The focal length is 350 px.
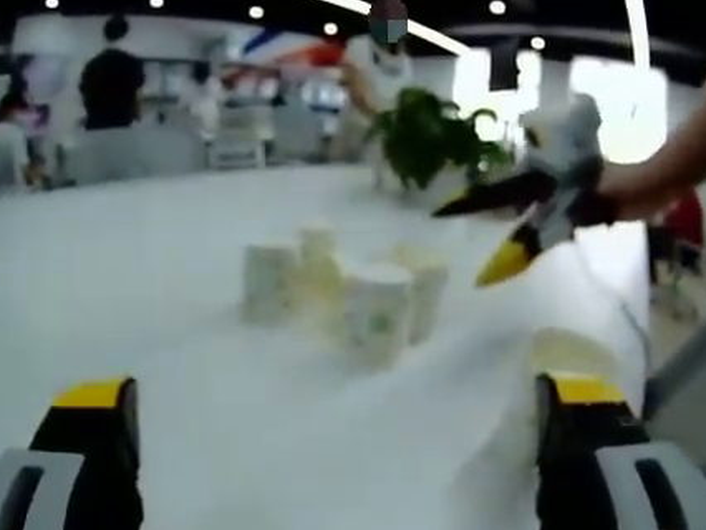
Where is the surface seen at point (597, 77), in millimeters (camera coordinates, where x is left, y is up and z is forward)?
(-3476, 2456, 3505)

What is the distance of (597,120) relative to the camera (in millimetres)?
237

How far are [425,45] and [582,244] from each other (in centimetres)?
591.7

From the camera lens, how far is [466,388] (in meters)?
0.280

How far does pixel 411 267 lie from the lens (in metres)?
0.311

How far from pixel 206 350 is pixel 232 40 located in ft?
18.097

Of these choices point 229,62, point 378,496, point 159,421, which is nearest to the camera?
point 378,496

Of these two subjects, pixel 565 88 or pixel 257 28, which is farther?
pixel 257 28

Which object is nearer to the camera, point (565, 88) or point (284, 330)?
point (284, 330)

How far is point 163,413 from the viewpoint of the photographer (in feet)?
0.699

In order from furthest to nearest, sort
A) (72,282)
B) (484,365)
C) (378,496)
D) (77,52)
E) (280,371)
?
(77,52) → (72,282) → (484,365) → (280,371) → (378,496)

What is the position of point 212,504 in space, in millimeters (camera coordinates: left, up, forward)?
(76, -141, 158)

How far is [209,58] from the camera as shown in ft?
13.747

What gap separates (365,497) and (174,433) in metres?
0.131

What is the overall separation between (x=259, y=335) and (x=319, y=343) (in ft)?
0.187

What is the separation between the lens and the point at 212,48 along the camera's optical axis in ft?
13.640

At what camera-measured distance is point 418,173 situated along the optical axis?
82.8 centimetres

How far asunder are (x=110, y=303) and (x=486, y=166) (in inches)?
32.98

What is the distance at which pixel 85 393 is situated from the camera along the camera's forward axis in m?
0.079

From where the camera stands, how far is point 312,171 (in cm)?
123.8

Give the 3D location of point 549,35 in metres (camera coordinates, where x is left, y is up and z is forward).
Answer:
(-2.642, 2.860, 3.341)

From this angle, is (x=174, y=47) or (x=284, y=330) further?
(x=174, y=47)

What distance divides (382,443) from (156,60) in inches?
207.37
